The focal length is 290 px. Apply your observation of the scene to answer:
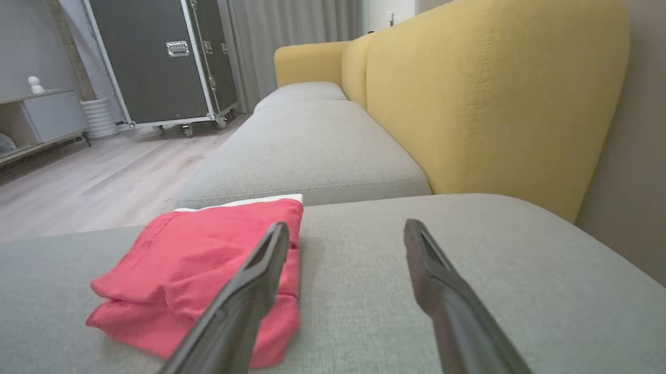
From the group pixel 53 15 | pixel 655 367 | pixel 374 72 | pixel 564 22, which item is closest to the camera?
pixel 655 367

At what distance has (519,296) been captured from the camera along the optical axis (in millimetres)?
236

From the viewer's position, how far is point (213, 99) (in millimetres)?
2468

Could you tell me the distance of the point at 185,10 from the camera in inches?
84.83

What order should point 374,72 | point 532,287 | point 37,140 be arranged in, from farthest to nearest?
1. point 37,140
2. point 374,72
3. point 532,287

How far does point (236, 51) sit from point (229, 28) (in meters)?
0.224

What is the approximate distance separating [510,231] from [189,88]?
2.571 metres

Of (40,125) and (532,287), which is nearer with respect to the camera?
(532,287)

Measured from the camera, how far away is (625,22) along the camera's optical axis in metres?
0.447

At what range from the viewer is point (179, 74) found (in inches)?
91.17

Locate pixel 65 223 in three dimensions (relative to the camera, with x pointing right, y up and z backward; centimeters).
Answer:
(-116.9, -16.0, -124.3)

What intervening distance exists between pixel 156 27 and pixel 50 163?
1.303m

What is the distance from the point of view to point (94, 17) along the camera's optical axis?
2.119 metres

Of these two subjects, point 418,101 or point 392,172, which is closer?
point 392,172

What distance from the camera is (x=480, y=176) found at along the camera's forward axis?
1.787 ft

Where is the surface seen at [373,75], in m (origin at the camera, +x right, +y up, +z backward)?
(0.182, 0.495, -1.304)

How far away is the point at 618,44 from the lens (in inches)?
17.85

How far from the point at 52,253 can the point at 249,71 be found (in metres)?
3.330

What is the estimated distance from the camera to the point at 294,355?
196 millimetres

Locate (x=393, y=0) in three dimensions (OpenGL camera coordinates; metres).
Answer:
(0.406, 1.239, -1.953)

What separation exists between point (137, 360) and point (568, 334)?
32.1cm

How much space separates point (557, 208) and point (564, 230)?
10.78 inches

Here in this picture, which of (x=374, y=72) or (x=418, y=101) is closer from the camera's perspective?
(x=418, y=101)
